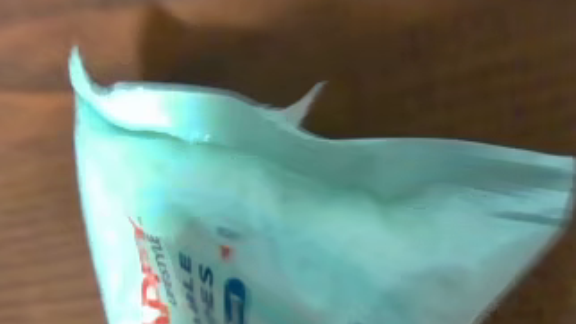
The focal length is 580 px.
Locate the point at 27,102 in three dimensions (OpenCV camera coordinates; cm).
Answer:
(-6.2, -1.4, 14.0)

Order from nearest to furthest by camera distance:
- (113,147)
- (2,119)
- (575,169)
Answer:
(575,169)
(113,147)
(2,119)

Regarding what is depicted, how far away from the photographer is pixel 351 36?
11.3 cm

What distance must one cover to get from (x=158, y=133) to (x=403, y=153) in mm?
49

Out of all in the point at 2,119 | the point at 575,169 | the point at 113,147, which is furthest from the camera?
the point at 2,119

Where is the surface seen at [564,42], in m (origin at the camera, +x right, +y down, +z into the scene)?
(0.047, -0.020, 0.101)

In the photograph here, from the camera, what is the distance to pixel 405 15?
0.110 m

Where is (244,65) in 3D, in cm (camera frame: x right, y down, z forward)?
(-0.9, -1.9, 12.1)

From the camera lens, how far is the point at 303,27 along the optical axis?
117mm

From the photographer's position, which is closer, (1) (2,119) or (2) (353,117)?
(2) (353,117)

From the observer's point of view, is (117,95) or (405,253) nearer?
(405,253)

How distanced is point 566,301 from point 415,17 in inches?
2.28

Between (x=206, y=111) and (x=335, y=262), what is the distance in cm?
4.0

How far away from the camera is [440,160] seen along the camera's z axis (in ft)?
0.348

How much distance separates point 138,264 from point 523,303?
0.246 feet

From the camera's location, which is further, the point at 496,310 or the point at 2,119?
the point at 2,119

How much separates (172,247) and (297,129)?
3.4 centimetres

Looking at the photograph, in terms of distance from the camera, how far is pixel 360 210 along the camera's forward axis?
10.7cm

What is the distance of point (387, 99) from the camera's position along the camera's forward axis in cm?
11.1

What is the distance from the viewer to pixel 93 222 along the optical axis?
0.125 meters

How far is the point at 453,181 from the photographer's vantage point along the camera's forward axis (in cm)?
10.5

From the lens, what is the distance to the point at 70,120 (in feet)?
0.444
